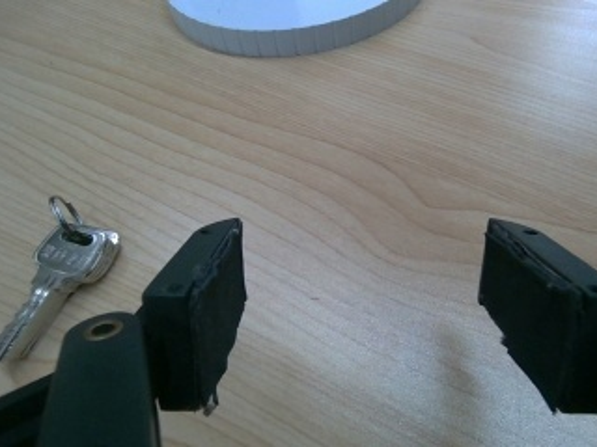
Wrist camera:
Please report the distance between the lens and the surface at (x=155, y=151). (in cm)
About 19.3 centimetres.
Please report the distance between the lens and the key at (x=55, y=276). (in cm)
About 15.1 centimetres.
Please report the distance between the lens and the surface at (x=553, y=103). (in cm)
About 17.2 centimetres.
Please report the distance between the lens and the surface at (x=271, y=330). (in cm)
About 13.8 centimetres.
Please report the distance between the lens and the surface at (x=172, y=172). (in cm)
About 18.4 centimetres.
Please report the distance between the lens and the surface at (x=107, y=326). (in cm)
About 6.8 centimetres.
